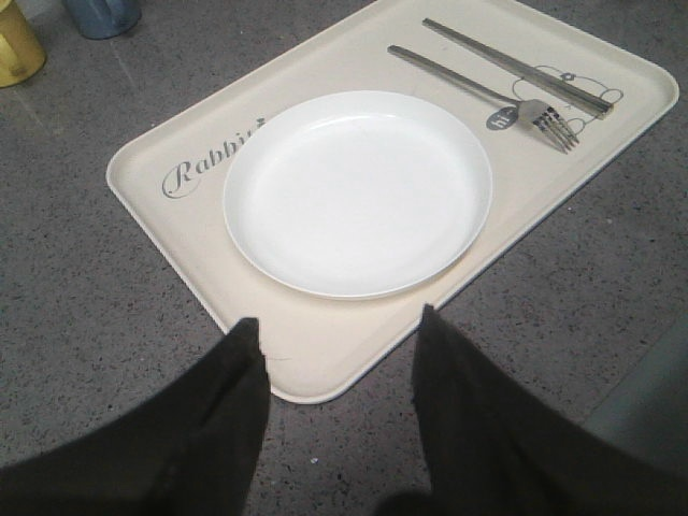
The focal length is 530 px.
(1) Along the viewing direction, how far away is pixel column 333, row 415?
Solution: 28.8 centimetres
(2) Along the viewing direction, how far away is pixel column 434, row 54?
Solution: 46.0 centimetres
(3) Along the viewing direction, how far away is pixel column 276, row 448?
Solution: 28.2 centimetres
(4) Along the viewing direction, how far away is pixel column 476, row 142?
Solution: 37.2 centimetres
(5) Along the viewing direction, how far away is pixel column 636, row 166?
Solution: 36.6 centimetres
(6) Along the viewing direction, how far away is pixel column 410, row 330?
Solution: 30.9 centimetres
